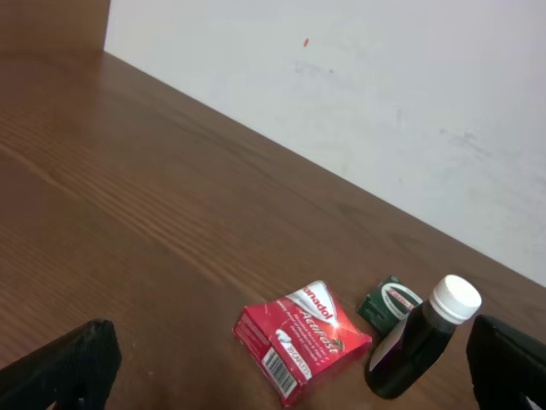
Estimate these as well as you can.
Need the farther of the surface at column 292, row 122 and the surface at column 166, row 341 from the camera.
surface at column 292, row 122
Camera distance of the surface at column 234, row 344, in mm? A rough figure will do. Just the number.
288
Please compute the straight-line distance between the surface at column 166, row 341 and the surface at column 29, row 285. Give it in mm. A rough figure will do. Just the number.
106
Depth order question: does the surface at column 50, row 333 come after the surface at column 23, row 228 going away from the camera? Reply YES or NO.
NO.
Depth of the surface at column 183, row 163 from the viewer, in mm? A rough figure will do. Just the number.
485
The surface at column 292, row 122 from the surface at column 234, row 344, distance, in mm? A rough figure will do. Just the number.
426
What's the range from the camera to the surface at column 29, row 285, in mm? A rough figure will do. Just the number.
268
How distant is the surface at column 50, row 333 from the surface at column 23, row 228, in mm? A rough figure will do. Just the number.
107
